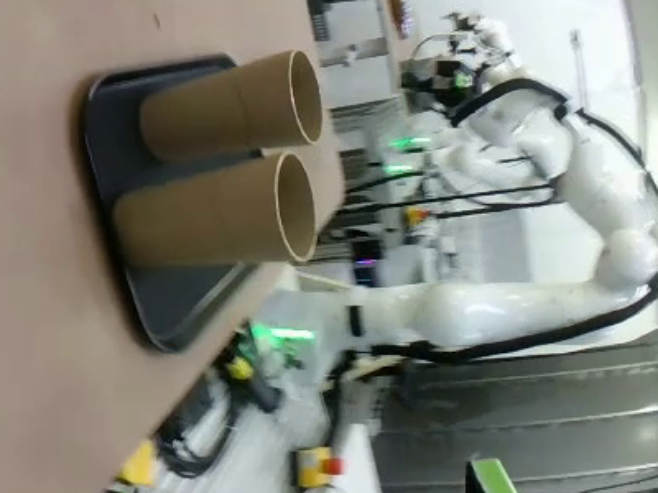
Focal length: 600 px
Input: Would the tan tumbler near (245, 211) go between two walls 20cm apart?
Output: yes
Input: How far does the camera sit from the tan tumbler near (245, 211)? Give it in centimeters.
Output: 42.2cm
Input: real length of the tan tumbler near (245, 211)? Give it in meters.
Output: 0.164m
